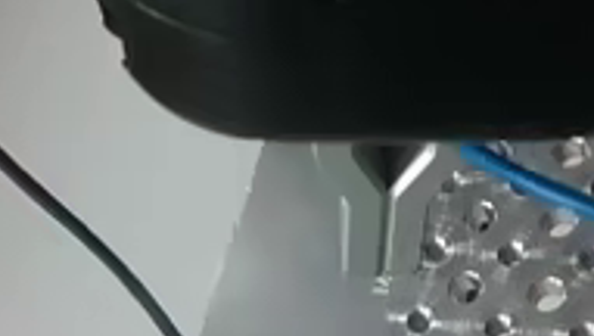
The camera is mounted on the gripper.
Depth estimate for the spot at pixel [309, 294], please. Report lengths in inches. The spot at pixel [309, 294] sits about 9.9 inches away.
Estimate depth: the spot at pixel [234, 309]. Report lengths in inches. 10.1 inches, roughly.
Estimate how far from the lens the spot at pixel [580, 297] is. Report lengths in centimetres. Approximately 22.1 centimetres.
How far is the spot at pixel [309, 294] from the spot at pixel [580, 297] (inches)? Roughly 2.8 inches in a straight line.
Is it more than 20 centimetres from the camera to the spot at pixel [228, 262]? yes
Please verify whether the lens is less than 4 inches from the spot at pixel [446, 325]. no
